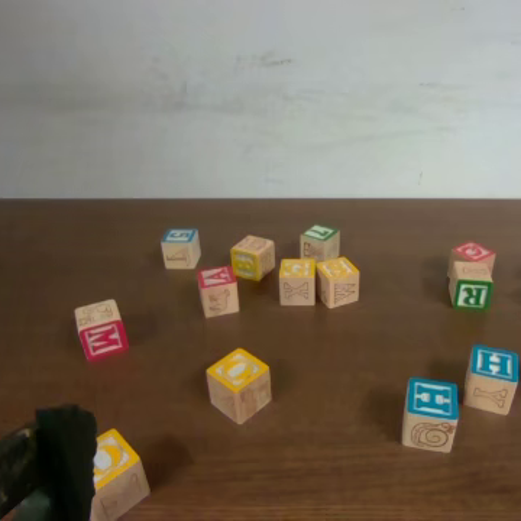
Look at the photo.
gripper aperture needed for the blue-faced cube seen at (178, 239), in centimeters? 3.7 centimeters
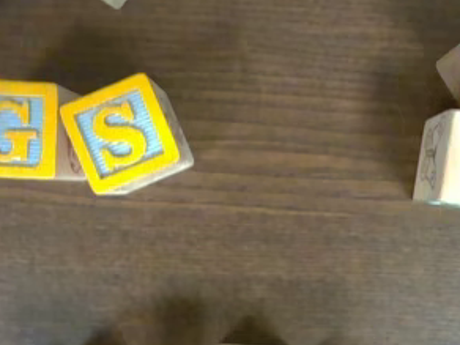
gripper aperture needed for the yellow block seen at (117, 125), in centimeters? 3.1 centimeters
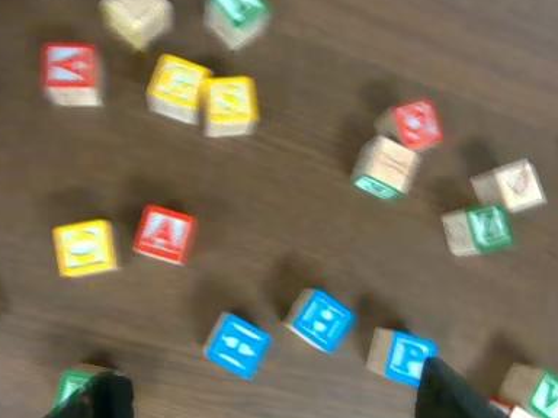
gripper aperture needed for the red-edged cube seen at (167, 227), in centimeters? 3.4 centimeters
